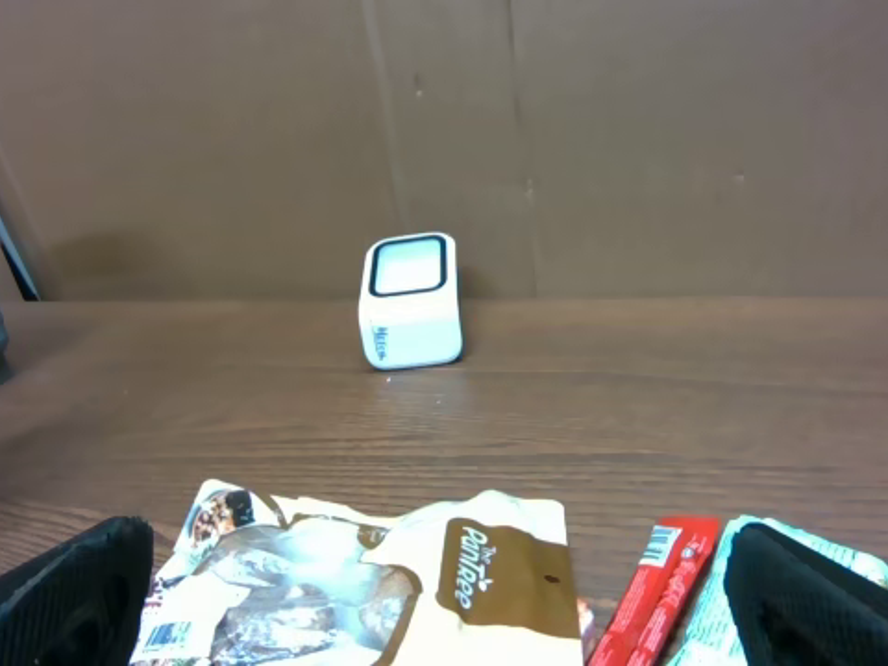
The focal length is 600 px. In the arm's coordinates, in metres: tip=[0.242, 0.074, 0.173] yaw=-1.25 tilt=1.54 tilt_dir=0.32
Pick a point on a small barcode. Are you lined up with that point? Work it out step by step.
Small barcode: pixel (663, 537)
Going straight down, the gripper lands: below the picture
Gap right in the picture ≈ 0.090 m
Gap up in the picture ≈ 0.165 m
Picture right, in the arm's axes = (cos(yaw), sin(yaw)) = (cos(-1.25), sin(-1.25)) = (0.315, -0.949)
Picture up, in the arm's axes = (-sin(yaw), cos(yaw)) = (0.949, 0.315)
Move = gap right · picture right + gap up · picture up = 0.090 · (0.315, -0.949) + 0.165 · (0.949, 0.315) = (0.185, -0.033) m
Goal = tip + move = (0.242, 0.074) + (0.185, -0.033) = (0.427, 0.041) m
Length of the move = √(0.185² + (-0.033)²) = 0.188 m
Lined up (within 0.02 m)? 0.188 ≥ 0.02, so no
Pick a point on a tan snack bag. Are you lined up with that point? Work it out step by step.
Tan snack bag: pixel (302, 583)
Going straight down, the gripper lands: below the picture
Gap right in the picture ≈ -0.098 m
Gap up in the picture ≈ 0.149 m
Picture right, in the arm's axes = (cos(yaw), sin(yaw)) = (cos(-1.25), sin(-1.25)) = (0.315, -0.949)
Picture up, in the arm's axes = (-sin(yaw), cos(yaw)) = (0.949, 0.315)
Move = gap right · picture right + gap up · picture up = -0.098 · (0.315, -0.949) + 0.149 · (0.949, 0.315) = (0.111, 0.140) m
Goal = tip + move = (0.242, 0.074) + (0.111, 0.140) = (0.353, 0.214) m
Length of the move = √(0.111² + 0.140²) = 0.179 m
Lined up (within 0.02 m)? 0.179 ≥ 0.02, so no
